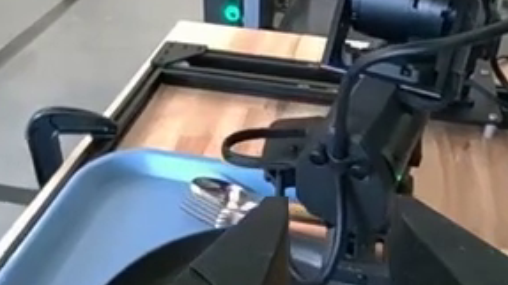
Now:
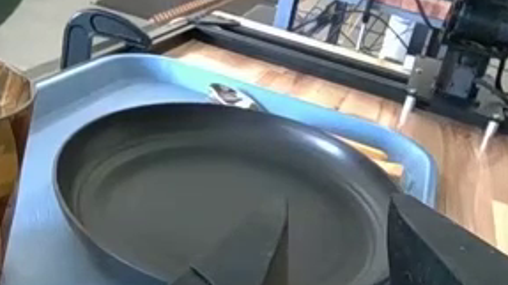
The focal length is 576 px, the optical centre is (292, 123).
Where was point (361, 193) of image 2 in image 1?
out of view
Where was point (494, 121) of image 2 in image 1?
[492, 123]
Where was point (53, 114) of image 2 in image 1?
[42, 282]
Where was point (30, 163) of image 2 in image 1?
out of view
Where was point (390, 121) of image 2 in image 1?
hidden
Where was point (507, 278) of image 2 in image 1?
on the gripper
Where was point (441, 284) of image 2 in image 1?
on the gripper
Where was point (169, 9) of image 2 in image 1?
out of view
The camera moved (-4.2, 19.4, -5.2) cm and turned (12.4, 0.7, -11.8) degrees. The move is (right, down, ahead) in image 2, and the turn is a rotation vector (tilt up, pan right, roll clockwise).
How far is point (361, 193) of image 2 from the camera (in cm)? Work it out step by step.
Match in image 1: out of view, so can't triangulate
Estimated depth ≈ 45.4 cm
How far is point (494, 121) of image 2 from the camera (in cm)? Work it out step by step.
Match in image 1: (492, 123)
Lens distortion: small
Without the rotation = (492, 123) rotated by (-12.4, -0.7, 11.8) degrees = (473, 290)
Parallax in y = 290 − 121 = 169 px
Pixels from centre = 290 − 123 = 167 px
Depth = (focal length × move down − pixels from centre × move ahead) / parallax = (576 × 19.4 − 167 × (-5.2)) / 169 = (11174.4 − (-868.4)) / 169 = 12042.8 / 169 = 71.3 cm
